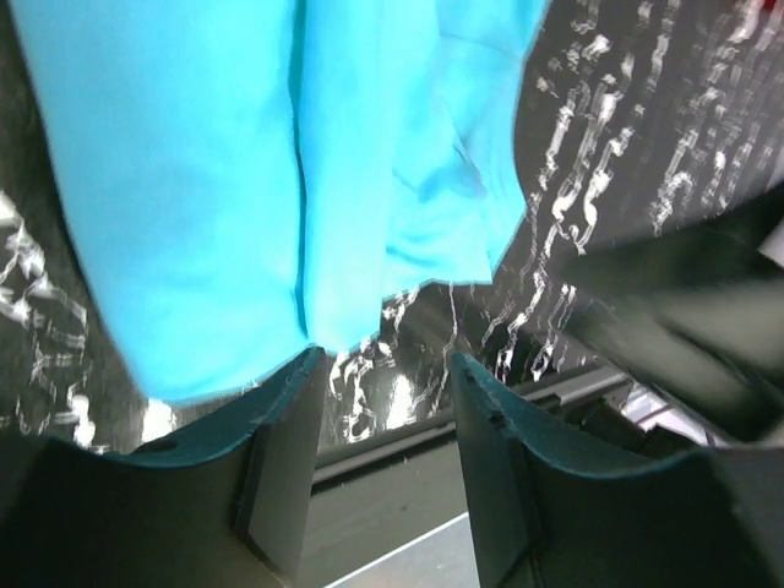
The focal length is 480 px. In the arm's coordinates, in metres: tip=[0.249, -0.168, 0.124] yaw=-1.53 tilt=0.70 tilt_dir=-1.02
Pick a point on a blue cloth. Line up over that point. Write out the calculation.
Blue cloth: at (276, 164)
Where the gripper would land: (276, 263)
Offset right in the image ≈ 0.006 m
Offset up in the image ≈ 0.041 m
Image right, in the arm's axes = (cos(yaw), sin(yaw)) = (cos(-1.53), sin(-1.53)) = (0.041, -0.999)
Image up, in the arm's axes = (-sin(yaw), cos(yaw)) = (0.999, 0.041)
Move = offset right × image right + offset up × image up = 0.006 × (0.041, -0.999) + 0.041 × (0.999, 0.041) = (0.041, -0.004) m
Goal = tip + move = (0.249, -0.168) + (0.041, -0.004) = (0.290, -0.172) m
Length of the move = √(0.041² + (-0.004)²) = 0.041 m
Lined up already (within 0.02 m)? 0.041 ≥ 0.02, so no
